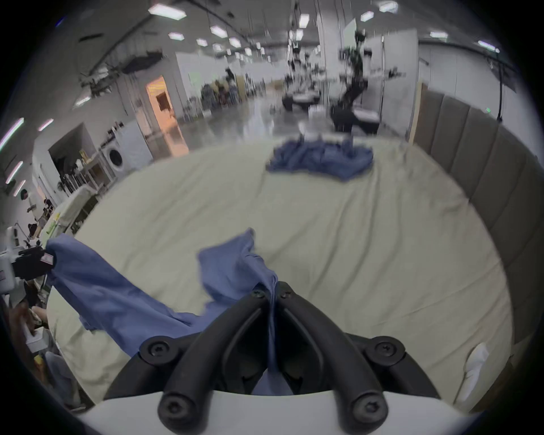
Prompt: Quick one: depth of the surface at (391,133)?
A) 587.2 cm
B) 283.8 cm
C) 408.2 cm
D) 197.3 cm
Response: D) 197.3 cm

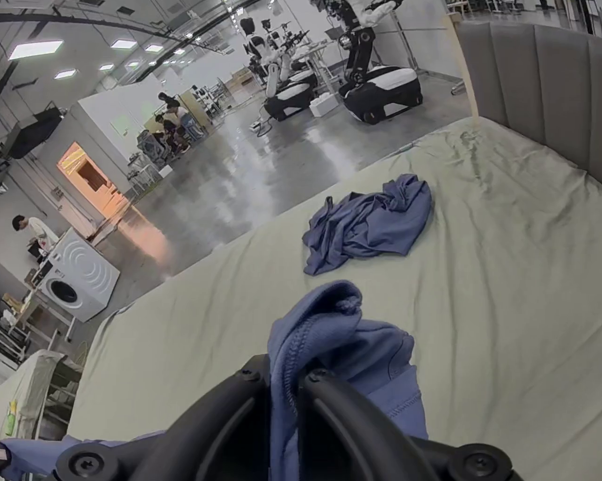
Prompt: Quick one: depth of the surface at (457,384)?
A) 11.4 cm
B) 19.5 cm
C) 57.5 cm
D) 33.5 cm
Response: D) 33.5 cm

